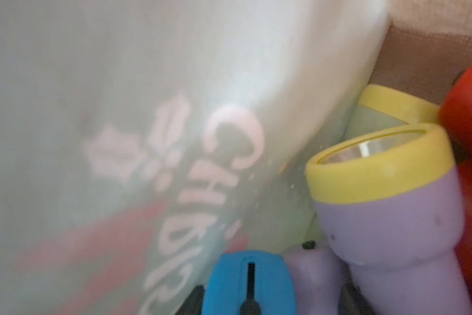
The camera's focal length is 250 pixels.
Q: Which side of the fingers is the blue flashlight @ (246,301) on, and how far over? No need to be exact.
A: left by 1 cm
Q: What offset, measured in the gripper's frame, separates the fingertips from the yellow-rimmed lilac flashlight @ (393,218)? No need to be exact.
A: right by 3 cm, then up by 4 cm, then back by 0 cm
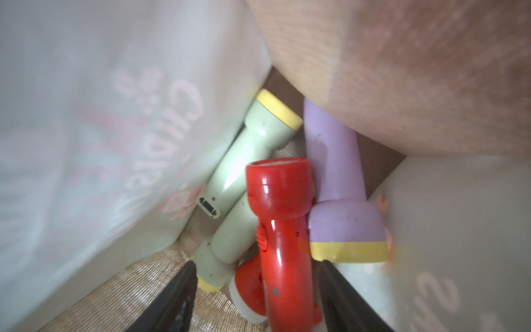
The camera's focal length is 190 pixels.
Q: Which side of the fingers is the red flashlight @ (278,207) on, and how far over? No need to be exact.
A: right by 1 cm
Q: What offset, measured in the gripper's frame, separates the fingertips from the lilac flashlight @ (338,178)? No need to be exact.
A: right by 5 cm, then up by 3 cm, then forward by 5 cm
